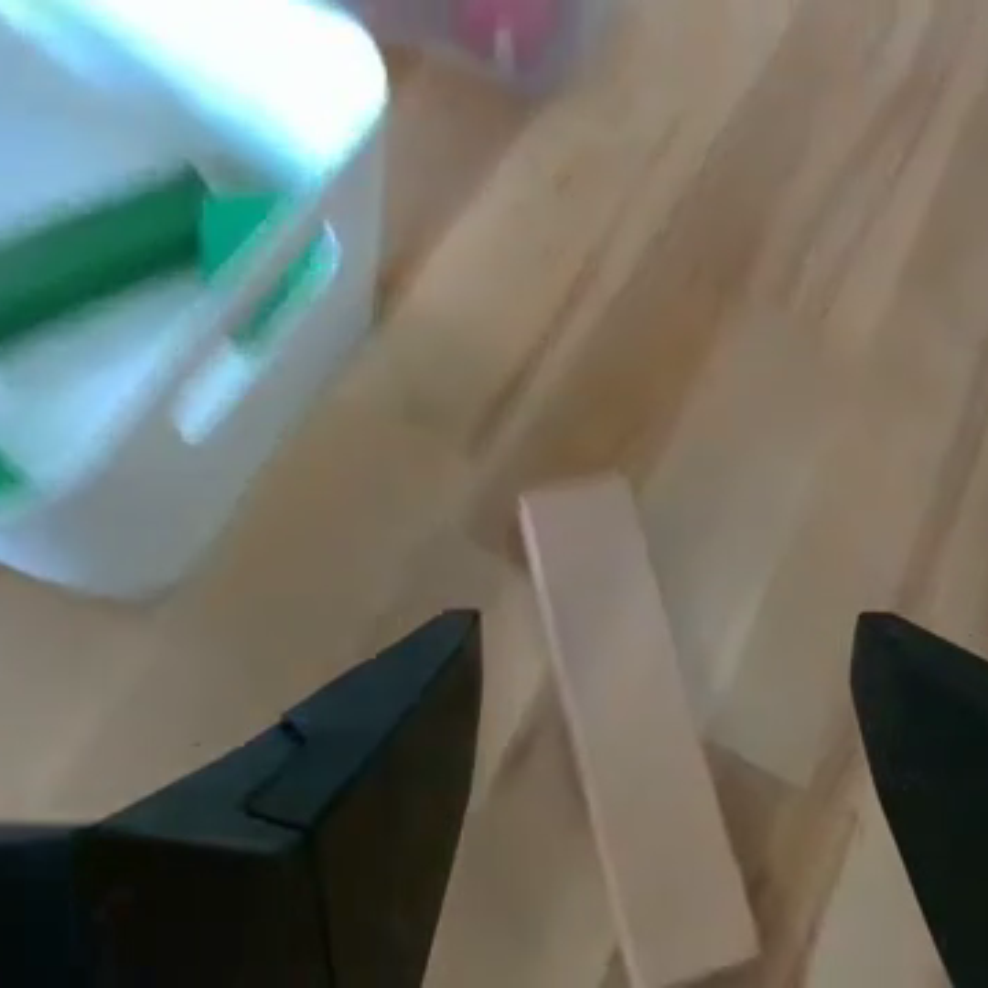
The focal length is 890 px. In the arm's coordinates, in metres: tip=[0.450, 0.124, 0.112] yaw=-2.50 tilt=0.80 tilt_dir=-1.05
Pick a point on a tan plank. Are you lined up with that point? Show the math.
Tan plank: at (629, 728)
Spot straight below the gripper: (589, 788)
Offset right in the picture ≈ 0.009 m
Offset up in the picture ≈ 0.014 m
Picture right, in the arm's axes = (cos(yaw), sin(yaw)) = (cos(-2.50), sin(-2.50)) = (-0.801, -0.598)
Picture up, in the arm's axes = (-sin(yaw), cos(yaw)) = (0.598, -0.801)
Move = offset right × picture right + offset up × picture up = 0.009 × (-0.801, -0.598) + 0.014 × (0.598, -0.801) = (0.001, -0.017) m
Goal = tip + move = (0.450, 0.124) + (0.001, -0.017) = (0.451, 0.107) m
Length of the move = √(0.001² + (-0.017)²) = 0.017 m
Lined up (within 0.02 m)? 0.017 < 0.02, so yes
